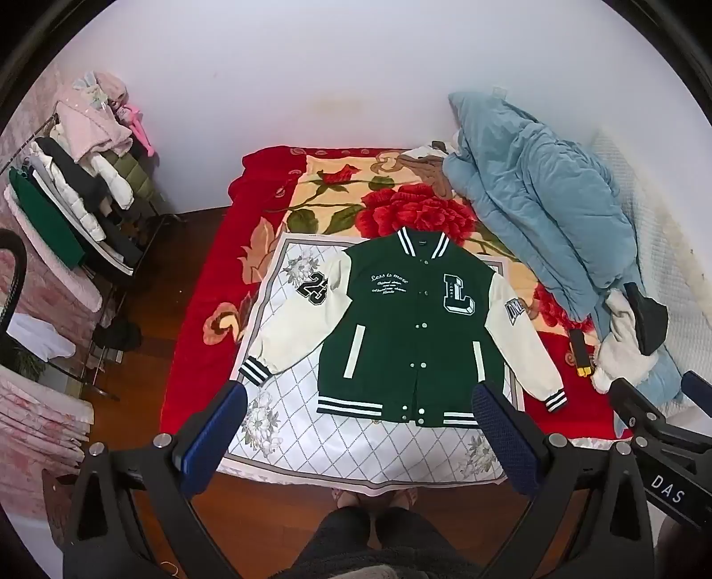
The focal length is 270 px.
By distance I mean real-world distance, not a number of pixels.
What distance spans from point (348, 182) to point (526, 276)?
0.800 metres

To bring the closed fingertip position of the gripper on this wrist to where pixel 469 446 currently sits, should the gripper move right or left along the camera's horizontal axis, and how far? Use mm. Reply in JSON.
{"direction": "right", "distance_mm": 280}

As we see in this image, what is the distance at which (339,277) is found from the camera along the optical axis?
0.838m

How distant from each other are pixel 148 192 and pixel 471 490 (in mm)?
2148

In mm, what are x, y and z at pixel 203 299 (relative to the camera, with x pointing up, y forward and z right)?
(6, 813, -508)

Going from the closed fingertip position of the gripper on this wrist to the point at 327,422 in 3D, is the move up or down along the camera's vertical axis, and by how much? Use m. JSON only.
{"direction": "down", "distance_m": 0.257}

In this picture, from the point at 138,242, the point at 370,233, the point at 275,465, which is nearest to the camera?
the point at 275,465

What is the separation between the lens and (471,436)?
56.4cm

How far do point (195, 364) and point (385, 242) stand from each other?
2.386 ft

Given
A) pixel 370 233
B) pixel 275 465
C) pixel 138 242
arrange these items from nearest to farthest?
pixel 275 465 < pixel 370 233 < pixel 138 242

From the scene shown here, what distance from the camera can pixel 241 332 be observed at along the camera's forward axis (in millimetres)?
765

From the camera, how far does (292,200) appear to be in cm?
104.6

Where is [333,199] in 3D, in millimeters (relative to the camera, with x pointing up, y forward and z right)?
(407, 1035, -84)

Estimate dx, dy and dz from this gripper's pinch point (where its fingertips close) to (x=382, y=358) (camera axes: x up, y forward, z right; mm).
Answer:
(-115, 560, 73)

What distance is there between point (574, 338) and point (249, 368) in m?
1.015

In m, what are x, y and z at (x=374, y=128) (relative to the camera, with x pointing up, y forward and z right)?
(0.838, 1.132, 0.098)

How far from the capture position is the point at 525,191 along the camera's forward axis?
786 millimetres

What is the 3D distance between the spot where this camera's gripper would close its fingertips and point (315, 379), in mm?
573

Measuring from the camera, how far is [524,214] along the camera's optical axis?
77.3 centimetres

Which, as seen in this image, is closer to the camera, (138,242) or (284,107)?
(284,107)

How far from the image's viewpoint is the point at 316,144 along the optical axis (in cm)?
123.1

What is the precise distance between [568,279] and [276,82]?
1446 millimetres

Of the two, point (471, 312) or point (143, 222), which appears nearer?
point (471, 312)

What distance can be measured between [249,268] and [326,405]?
0.533 metres

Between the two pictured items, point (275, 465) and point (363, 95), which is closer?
point (275, 465)

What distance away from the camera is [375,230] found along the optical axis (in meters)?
0.942

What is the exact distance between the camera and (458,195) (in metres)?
1.003
